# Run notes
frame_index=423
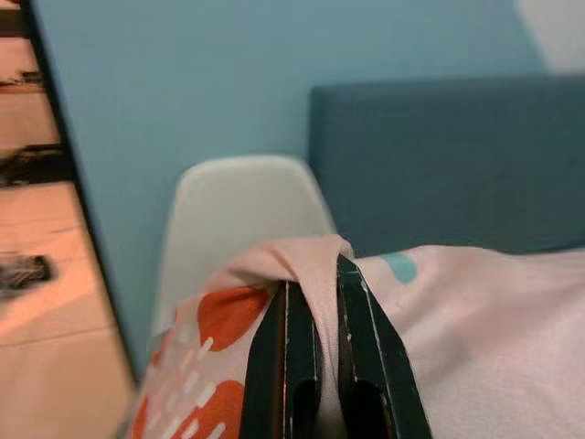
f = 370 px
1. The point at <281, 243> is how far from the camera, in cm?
Around 11.3 cm.
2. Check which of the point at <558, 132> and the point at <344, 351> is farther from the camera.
The point at <558, 132>.
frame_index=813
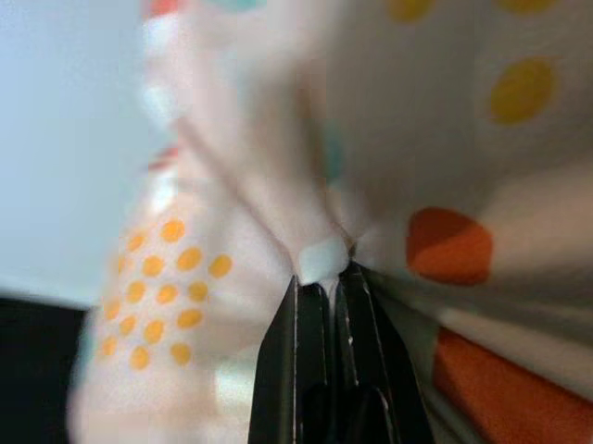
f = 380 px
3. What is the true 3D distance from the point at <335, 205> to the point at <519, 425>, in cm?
Around 5.6 cm.
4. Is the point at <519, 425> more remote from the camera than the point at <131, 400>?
No.
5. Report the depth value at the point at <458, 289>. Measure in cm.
Around 7.8 cm.
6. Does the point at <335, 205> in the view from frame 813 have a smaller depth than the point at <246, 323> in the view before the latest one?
Yes.
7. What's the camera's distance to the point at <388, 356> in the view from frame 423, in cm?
Around 7.1 cm.
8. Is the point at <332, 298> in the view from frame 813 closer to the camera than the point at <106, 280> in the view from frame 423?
Yes.
